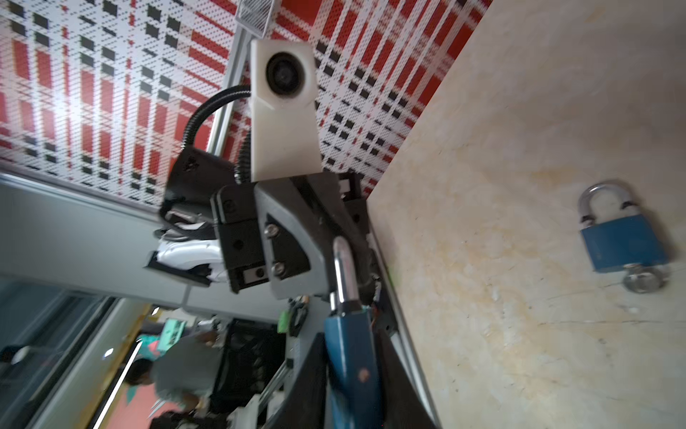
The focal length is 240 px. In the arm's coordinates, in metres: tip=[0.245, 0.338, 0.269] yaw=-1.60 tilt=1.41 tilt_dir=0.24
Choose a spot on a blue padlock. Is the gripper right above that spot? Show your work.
Blue padlock: at (353, 364)
Where the gripper would land: (617, 405)
Gap right in the image ≈ 0.022 m (as if seen from straight overhead; perspective puts the point's pixel left of the landing spot)
Gap up in the image ≈ -0.012 m (as if seen from straight overhead; perspective puts the point's pixel above the landing spot)
Image right, in the arm's axes = (cos(yaw), sin(yaw)) = (cos(-1.60), sin(-1.60)) = (-0.029, -1.000)
Image up, in the arm's axes = (-sin(yaw), cos(yaw)) = (1.000, -0.029)
Move = gap right × image right + gap up × image up = 0.022 × (-0.029, -1.000) + (-0.012) × (1.000, -0.029) = (-0.013, -0.022) m
Target = tip + move = (0.245, 0.338) + (-0.013, -0.022) = (0.232, 0.316) m
Distance to move = √((-0.013)² + (-0.022)²) = 0.026 m
Lined up (within 0.02 m)? 0.026 ≥ 0.02, so no
